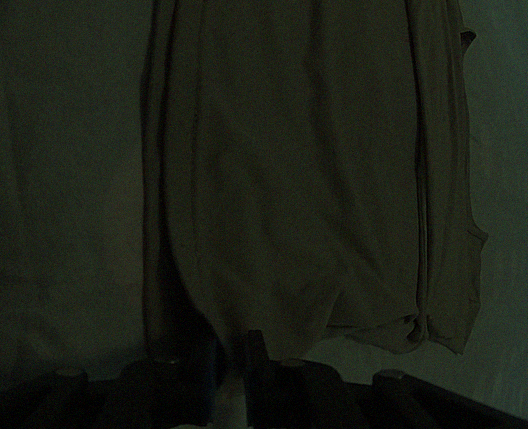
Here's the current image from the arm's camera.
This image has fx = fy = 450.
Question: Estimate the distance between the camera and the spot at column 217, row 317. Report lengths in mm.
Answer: I'd estimate 167 mm.

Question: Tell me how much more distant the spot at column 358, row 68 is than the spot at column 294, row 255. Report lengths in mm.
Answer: by 62 mm

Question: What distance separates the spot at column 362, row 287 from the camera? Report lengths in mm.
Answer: About 251 mm from the camera.

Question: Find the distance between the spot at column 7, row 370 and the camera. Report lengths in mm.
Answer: That's 121 mm.

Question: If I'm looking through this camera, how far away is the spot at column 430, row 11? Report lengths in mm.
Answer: Estimated at 375 mm.

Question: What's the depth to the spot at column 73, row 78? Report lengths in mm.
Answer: That's 144 mm.

